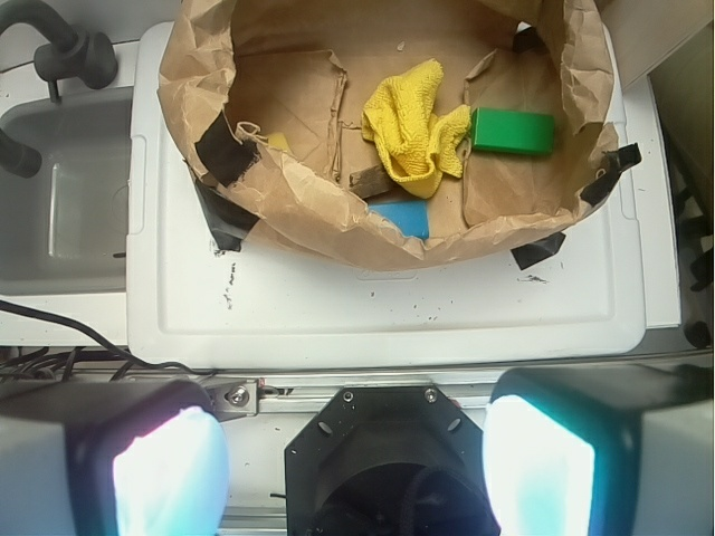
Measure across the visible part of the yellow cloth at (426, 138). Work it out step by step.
Actual size ≈ 8.9 cm
Edges: (386, 78), (452, 176)
Size in pixels = √((452 - 386)² + (176 - 78)²) = 118 px
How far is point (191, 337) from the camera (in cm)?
28.7
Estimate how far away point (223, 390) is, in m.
0.275
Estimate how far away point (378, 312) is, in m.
0.286
